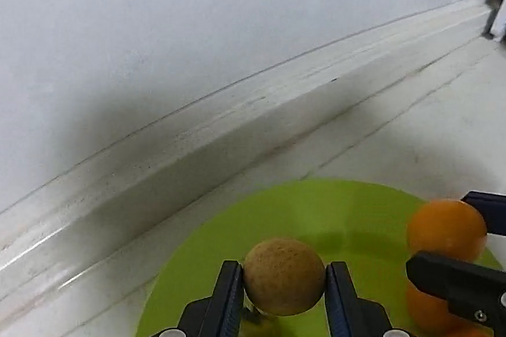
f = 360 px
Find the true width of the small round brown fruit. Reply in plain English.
The small round brown fruit is approximately 0.027 m in width.
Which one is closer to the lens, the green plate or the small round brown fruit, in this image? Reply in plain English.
In the comparison between the green plate and the small round brown fruit, the closer to the camera is the small round brown fruit.
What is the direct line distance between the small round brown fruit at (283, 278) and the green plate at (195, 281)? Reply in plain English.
Going straight from the small round brown fruit to the green plate covers 0.084 m.
